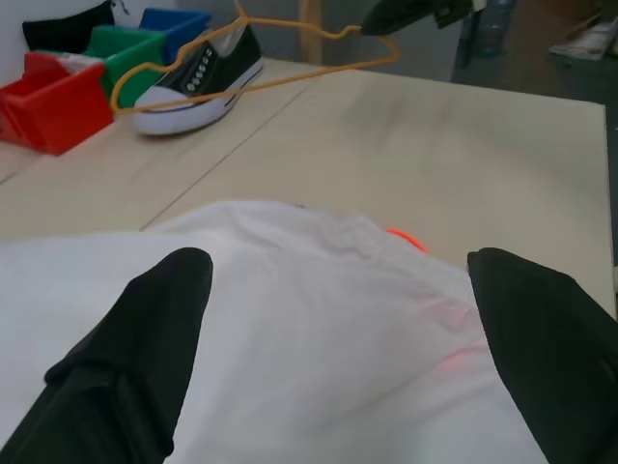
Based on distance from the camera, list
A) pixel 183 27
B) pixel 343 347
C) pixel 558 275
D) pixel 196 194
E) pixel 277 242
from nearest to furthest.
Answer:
pixel 558 275 < pixel 343 347 < pixel 277 242 < pixel 196 194 < pixel 183 27

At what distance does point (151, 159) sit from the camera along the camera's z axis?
0.445 m

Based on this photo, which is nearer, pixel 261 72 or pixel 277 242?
pixel 277 242

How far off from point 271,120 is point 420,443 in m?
0.410

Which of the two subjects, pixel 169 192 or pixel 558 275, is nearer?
pixel 558 275

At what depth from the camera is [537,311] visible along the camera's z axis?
0.074m

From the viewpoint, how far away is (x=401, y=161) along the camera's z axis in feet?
1.374

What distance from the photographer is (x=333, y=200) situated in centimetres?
37.5

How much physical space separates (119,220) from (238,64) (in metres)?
0.326

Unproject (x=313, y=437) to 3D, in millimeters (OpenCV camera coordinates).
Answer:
(3, 112, 211)

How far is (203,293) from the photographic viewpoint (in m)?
0.096

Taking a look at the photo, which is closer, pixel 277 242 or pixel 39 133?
pixel 277 242

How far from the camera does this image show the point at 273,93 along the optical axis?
0.565 m

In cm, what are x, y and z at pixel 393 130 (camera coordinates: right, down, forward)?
(10.4, -12.9, 47.1)

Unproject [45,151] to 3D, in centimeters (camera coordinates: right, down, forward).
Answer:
(-31.6, -10.1, 45.6)

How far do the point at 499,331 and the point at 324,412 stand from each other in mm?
159

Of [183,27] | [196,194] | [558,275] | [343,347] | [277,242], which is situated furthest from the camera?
[183,27]

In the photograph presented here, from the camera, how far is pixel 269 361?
243 millimetres

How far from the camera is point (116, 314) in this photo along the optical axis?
69mm

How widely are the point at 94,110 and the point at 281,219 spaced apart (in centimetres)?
33.4

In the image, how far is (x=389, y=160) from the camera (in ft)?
1.383

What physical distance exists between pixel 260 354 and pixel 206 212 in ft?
0.476
